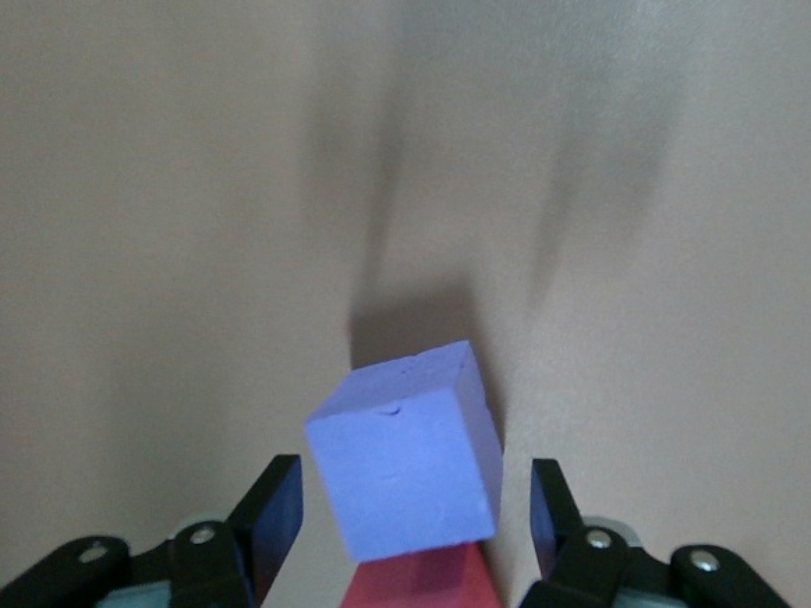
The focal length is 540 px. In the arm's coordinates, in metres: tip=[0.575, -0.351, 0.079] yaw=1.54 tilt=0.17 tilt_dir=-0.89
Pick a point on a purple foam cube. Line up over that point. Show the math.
Purple foam cube: at (407, 460)
Spot straight below the gripper: (430, 454)
Offset right in the image ≈ -0.009 m
Offset up in the image ≈ -0.002 m
Image right, in the arm's axes = (cos(yaw), sin(yaw)) = (cos(1.54), sin(1.54)) = (0.031, 1.000)
Image up, in the arm's axes = (-sin(yaw), cos(yaw)) = (-1.000, 0.031)
Move = offset right · image right + offset up · image up = -0.009 · (0.031, 1.000) + (-0.002) · (-1.000, 0.031) = (0.002, -0.009) m
New position = tip + move = (0.575, -0.351) + (0.002, -0.009) = (0.577, -0.360) m
Length of the move = √(0.002² + (-0.009)²) = 0.009 m
Lined up before the move (within 0.02 m)? 0.009 < 0.02, so yes
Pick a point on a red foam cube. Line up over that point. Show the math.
Red foam cube: at (418, 587)
Spot straight below the gripper: (430, 454)
Offset right in the image ≈ -0.013 m
Offset up in the image ≈ -0.079 m
Image right, in the arm's axes = (cos(yaw), sin(yaw)) = (cos(1.54), sin(1.54)) = (0.031, 1.000)
Image up, in the arm's axes = (-sin(yaw), cos(yaw)) = (-1.000, 0.031)
Move = offset right · image right + offset up · image up = -0.013 · (0.031, 1.000) + (-0.079) · (-1.000, 0.031) = (0.079, -0.015) m
New position = tip + move = (0.575, -0.351) + (0.079, -0.015) = (0.654, -0.366) m
Length of the move = √(0.079² + (-0.015)²) = 0.080 m
Lined up before the move (within 0.02 m)? 0.080 ≥ 0.02, so no
